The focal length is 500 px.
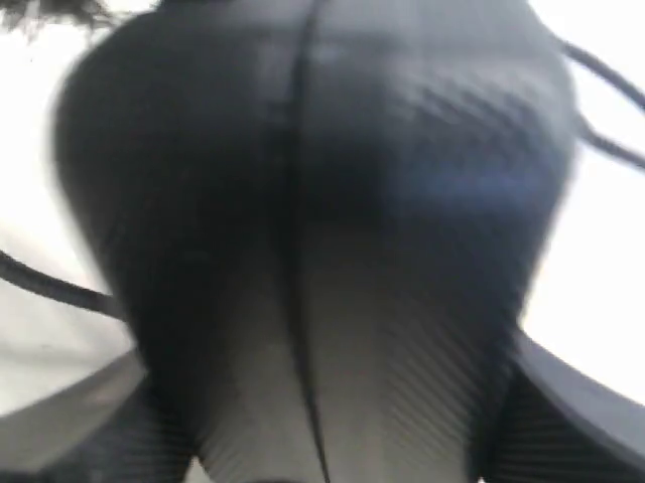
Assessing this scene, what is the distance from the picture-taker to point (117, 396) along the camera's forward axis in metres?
0.075

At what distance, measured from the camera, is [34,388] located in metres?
0.176

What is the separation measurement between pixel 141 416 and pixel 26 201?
0.178 m

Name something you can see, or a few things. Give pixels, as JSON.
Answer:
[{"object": "case", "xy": [323, 201]}]

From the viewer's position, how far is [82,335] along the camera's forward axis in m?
0.196

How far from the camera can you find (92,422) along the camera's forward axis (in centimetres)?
6.8

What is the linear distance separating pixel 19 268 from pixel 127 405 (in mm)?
150

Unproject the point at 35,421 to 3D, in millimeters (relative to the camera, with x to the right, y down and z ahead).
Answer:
(-39, 28, 69)

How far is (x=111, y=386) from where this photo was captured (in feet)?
0.260

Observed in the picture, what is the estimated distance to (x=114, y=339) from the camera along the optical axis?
202 mm

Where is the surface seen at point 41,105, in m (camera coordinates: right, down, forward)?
(-0.141, -0.059, 0.253)

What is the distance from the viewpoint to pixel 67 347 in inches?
7.50

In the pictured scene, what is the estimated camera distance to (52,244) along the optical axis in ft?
0.702

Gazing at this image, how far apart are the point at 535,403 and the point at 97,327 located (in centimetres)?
17.6
